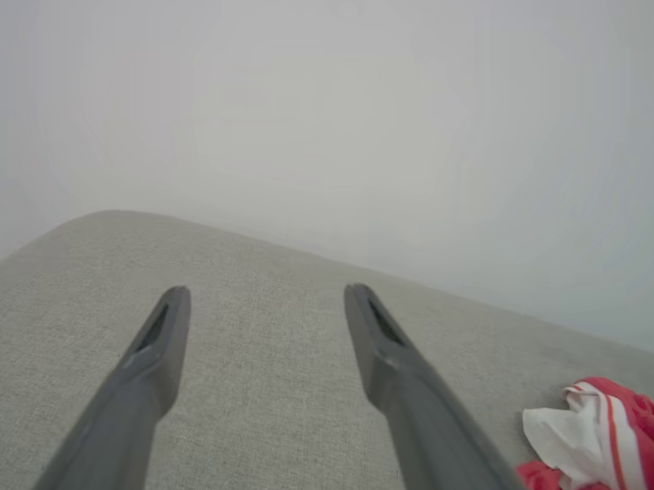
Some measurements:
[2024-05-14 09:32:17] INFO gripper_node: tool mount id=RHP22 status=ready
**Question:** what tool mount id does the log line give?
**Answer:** RHP22

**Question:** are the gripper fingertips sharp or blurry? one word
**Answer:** blurry

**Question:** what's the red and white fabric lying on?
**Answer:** a grey textured surface

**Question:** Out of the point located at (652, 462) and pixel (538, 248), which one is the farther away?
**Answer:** Pixel (538, 248).

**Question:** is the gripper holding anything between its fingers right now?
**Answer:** no, it's empty

